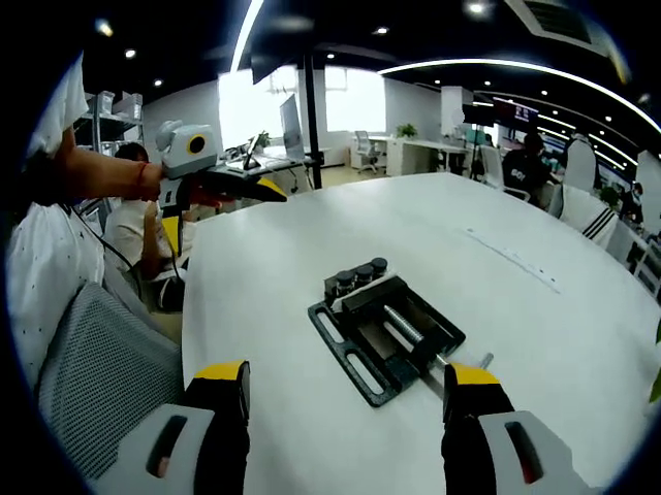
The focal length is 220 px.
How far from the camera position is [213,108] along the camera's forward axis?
275.8cm

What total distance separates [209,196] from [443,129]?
620.7 centimetres

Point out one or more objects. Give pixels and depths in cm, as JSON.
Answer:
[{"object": "grey stopper", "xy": [357, 273], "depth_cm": 24.6}]

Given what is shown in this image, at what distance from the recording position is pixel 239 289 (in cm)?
32.0

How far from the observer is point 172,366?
0.650 feet

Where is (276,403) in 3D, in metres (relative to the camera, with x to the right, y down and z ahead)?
(-0.064, 0.138, 0.175)

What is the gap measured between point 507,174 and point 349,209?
2147 millimetres

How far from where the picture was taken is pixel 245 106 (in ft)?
10.019

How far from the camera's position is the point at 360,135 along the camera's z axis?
403.5cm

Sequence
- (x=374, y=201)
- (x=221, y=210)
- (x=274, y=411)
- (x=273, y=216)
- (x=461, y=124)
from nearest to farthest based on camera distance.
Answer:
1. (x=274, y=411)
2. (x=273, y=216)
3. (x=374, y=201)
4. (x=221, y=210)
5. (x=461, y=124)

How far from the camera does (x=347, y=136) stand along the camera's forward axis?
442.0 centimetres

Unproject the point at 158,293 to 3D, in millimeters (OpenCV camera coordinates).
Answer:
(-851, 145, 748)

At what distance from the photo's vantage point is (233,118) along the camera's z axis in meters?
3.067

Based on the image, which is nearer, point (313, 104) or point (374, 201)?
point (374, 201)

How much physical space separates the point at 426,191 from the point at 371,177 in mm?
3563

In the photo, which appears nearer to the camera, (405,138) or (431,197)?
(431,197)

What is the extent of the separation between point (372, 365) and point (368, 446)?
8.5 centimetres

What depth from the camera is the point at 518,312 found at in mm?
242
